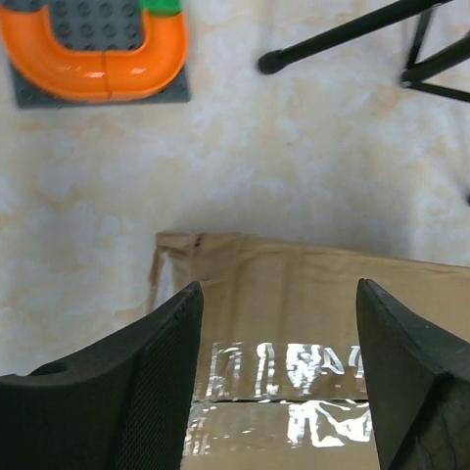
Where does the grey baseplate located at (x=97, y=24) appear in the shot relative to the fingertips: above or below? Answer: above
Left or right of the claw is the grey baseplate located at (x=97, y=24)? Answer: left
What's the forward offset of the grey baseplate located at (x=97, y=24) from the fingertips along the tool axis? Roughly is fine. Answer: 24 cm
